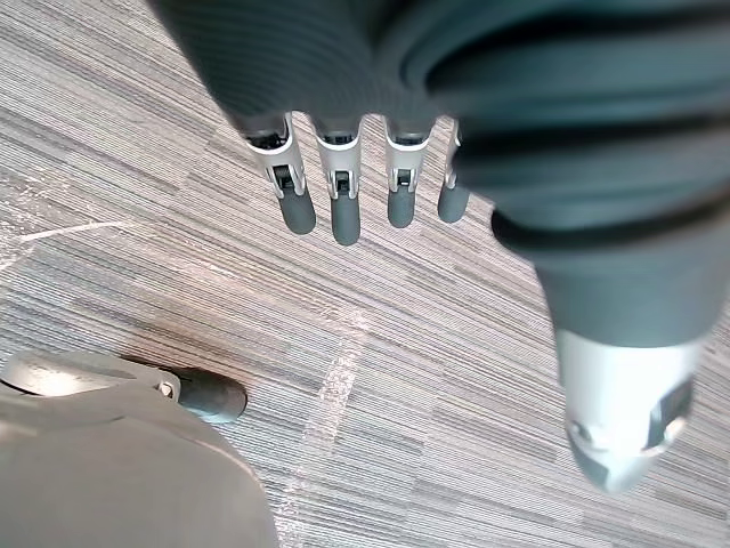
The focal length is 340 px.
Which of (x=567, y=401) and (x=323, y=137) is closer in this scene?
(x=567, y=401)

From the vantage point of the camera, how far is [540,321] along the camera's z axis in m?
0.750

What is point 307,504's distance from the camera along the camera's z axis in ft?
1.781

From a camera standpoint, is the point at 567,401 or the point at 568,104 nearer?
the point at 568,104

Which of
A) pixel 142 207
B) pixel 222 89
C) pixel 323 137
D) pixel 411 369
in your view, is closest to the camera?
pixel 222 89

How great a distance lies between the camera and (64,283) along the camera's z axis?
1.527 ft

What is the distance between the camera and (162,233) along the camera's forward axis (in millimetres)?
510

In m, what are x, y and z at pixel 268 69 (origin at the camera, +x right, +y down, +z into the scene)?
(-0.019, -0.039, 0.063)

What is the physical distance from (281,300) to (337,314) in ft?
0.316

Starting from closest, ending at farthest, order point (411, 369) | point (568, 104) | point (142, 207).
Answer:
point (568, 104)
point (142, 207)
point (411, 369)

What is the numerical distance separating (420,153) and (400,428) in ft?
1.837

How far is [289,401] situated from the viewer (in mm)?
549

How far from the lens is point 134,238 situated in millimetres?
498

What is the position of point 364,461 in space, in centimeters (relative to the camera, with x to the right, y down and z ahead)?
(-1.8, 30.1, 58.1)

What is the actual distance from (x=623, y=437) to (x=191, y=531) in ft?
0.490

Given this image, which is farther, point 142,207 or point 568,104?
point 142,207

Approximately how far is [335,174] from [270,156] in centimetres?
3.2

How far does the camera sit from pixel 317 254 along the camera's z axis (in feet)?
1.936

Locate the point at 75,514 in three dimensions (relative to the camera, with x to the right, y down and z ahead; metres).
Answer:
(-0.096, 0.074, 0.109)

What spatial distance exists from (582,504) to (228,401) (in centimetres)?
74.7

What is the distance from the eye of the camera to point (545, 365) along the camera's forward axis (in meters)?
0.739

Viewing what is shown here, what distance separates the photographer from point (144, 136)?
51.5 cm

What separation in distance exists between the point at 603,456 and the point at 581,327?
0.039 metres
